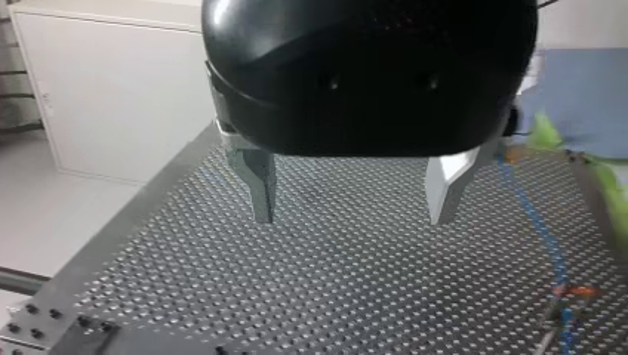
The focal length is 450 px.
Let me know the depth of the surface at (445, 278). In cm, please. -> 64.0 cm
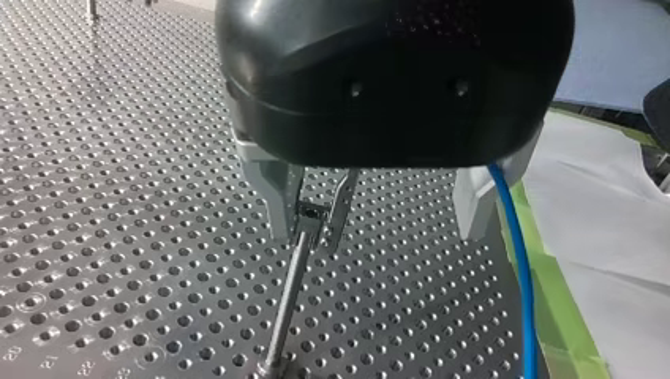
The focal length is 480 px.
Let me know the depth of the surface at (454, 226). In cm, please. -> 46.3 cm
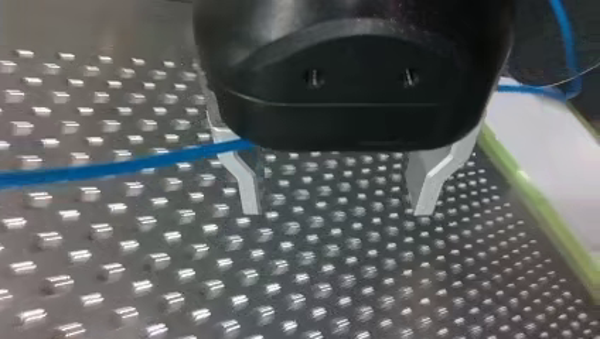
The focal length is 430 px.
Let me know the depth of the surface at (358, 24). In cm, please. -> 7.0 cm
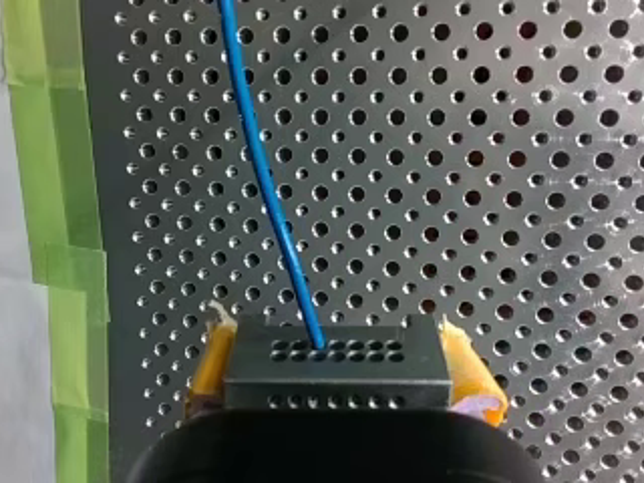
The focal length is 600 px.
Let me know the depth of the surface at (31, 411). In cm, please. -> 40.7 cm
